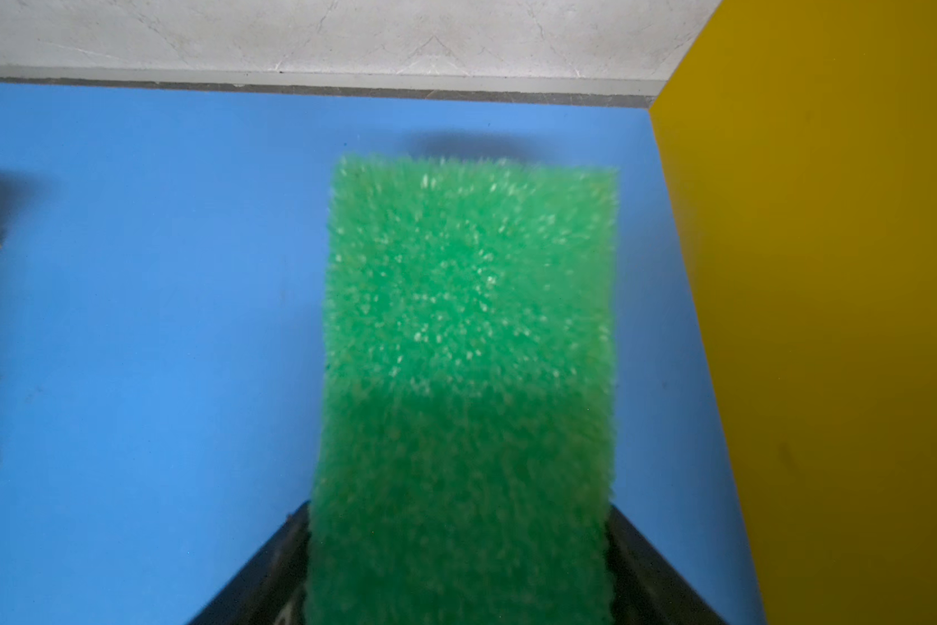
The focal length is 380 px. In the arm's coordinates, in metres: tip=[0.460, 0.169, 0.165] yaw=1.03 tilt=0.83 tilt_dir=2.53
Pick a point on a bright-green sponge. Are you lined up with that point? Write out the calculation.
Bright-green sponge: at (424, 353)
Going straight down, the gripper lands at: (450, 513)
Gap right in the image ≈ -0.008 m
Gap up in the image ≈ 0.033 m
Image right, in the arm's axes = (cos(yaw), sin(yaw)) = (cos(1.03), sin(1.03)) = (0.515, 0.857)
Image up, in the arm's axes = (-sin(yaw), cos(yaw)) = (-0.857, 0.515)
Move = gap right × image right + gap up × image up = -0.008 × (0.515, 0.857) + 0.033 × (-0.857, 0.515) = (-0.032, 0.010) m
Goal = tip + move = (0.460, 0.169) + (-0.032, 0.010) = (0.428, 0.179) m
Distance to move = √((-0.032)² + 0.010²) = 0.034 m
Lined up (within 0.02 m)? 0.034 ≥ 0.02, so no
